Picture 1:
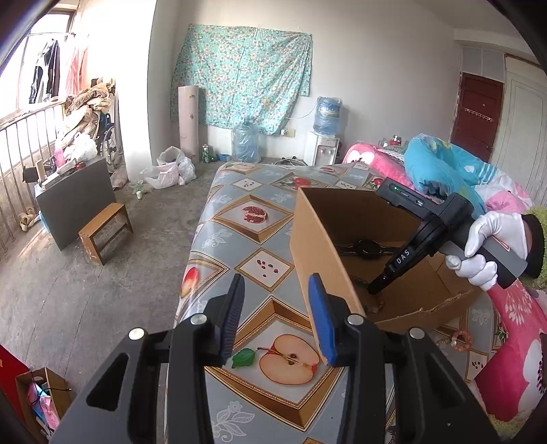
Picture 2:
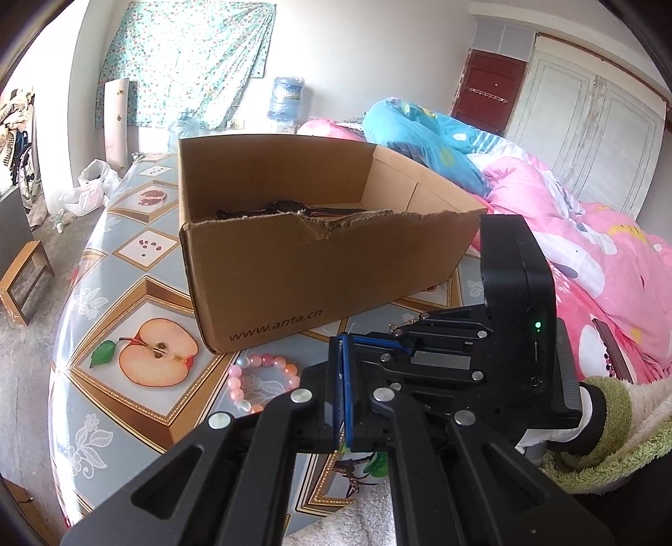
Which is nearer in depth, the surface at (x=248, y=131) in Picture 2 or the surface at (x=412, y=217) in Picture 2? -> The surface at (x=412, y=217) in Picture 2
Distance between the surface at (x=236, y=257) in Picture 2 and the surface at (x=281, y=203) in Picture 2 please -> Approximately 22.6 centimeters
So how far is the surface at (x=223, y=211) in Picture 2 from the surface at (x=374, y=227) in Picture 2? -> Approximately 22.2 centimeters
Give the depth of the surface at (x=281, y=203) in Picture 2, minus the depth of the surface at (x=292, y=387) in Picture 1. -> 15.4 centimeters
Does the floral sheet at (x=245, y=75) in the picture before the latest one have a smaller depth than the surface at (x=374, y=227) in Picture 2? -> No
